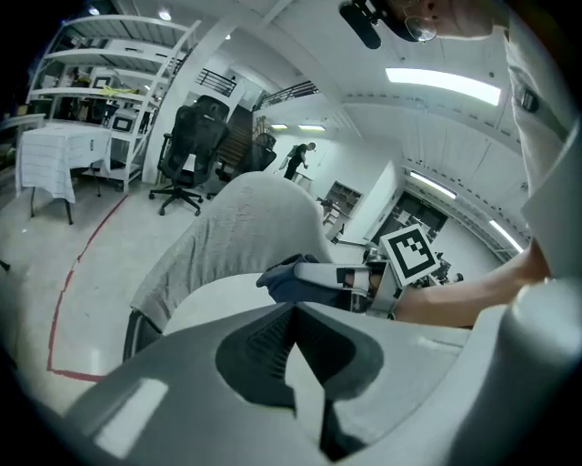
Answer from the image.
The camera is separated from the surface at (384, 189) by 3.063 metres.
The surface at (185, 311) is at a depth of 0.569 metres.
The distance of the surface at (314, 110) from the surface at (384, 189) is about 2.925 metres.
The distance from the camera to the surface at (243, 183) is 0.259 metres.
From where the picture was taken, the surface at (396, 161) is about 2.639 metres away.
The segment joining the surface at (185, 311) and the surface at (243, 183) has a length of 0.765 metres.
The surface at (314, 110) has a depth from the camera of 3.071 metres.
The camera is separated from the surface at (378, 298) by 0.130 metres.
